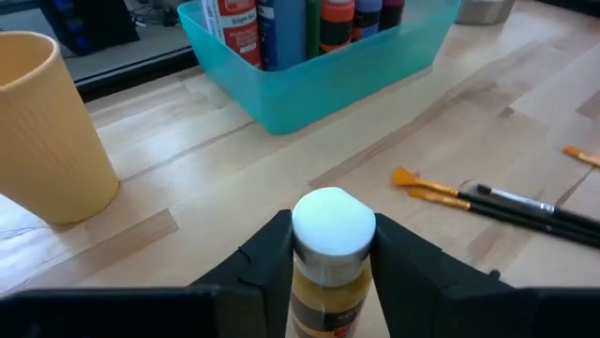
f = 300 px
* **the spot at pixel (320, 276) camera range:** 0.100 meters
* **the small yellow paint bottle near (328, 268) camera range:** 0.095 meters
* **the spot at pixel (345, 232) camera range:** 0.094 meters
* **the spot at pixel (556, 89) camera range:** 0.335 meters
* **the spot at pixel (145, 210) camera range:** 0.230 meters
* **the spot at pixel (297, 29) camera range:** 0.312 meters
